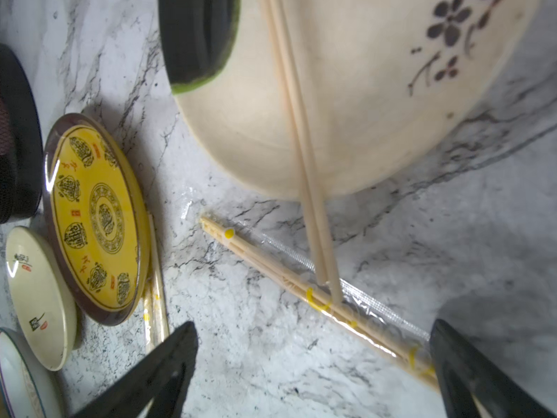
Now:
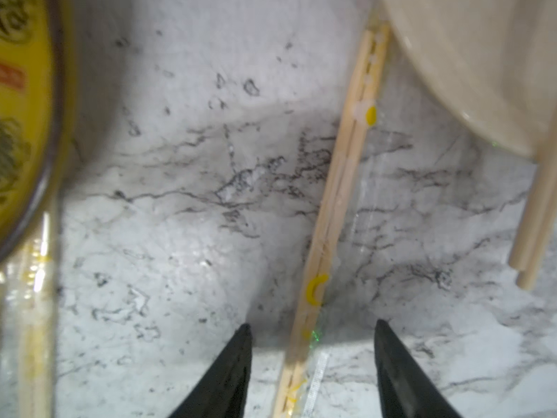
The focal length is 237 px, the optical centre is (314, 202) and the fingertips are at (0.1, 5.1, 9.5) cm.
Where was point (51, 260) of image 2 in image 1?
[162, 299]
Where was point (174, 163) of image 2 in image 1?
[188, 246]
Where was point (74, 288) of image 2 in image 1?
[171, 314]
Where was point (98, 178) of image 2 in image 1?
[169, 258]
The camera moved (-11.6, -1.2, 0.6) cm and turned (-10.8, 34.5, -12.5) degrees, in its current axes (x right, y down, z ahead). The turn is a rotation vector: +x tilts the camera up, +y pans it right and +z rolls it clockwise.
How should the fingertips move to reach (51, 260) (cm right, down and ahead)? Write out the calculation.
In image 1: (162, 299)
Lens distortion: small
With the camera's turn undone = (162, 299) rotated by (10.8, -34.5, 12.5) degrees = (-254, 231)
Parallax in x = -254 - 51 = -305 px
Pixels from centre = -254 - 314 = -568 px
Depth = (focal length × move right - pixels from centre × move ahead) / parallax = (237 × (-11.6) - (-568) × 0.6) / (-305) = (-2749.2 - (-340.8)) / (-305) = -2408.4 / (-305) = 7.9 cm
Right of the camera = (x - centre x) × depth / focal length = (51 - 314) × 7.9 / 237 = -8.8 cm
Down from the camera = (y - centre y) × depth / focal length = (260 - 202) × 7.9 / 237 = 1.9 cm
From the fingertips = (right, down, depth) - fingertips = (-8.8, 1.9, 7.9) - (0.1, 5.1, 9.5) = (-8.9, -3.2, -1.6) cm
Between the fingers? no
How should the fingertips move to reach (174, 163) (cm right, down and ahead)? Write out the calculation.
In image 1: (188, 246)
Lens distortion: small
With the camera's turn undone = (188, 246) rotated by (10.8, -34.5, 12.5) degrees = (-146, 139)
Parallax in x = -146 - 174 = -320 px
Pixels from centre = -146 - 314 = -460 px
Depth = (focal length × move right - pixels from centre × move ahead) / parallax = (237 × (-11.6) - (-460) × 0.6) / (-320) = (-2749.2 - (-276)) / (-320) = -2473.2 / (-320) = 7.7 cm
Right of the camera = (x - centre x) × depth / focal length = (174 - 314) × 7.7 / 237 = -4.5 cm
Down from the camera = (y - centre y) × depth / focal length = (163 - 202) × 7.7 / 237 = -1.3 cm
From the fingertips = (right, down, depth) - fingertips = (-4.5, -1.3, 7.7) - (0.1, 5.1, 9.5) = (-4.6, -6.4, -1.8) cm
Between the fingers? no
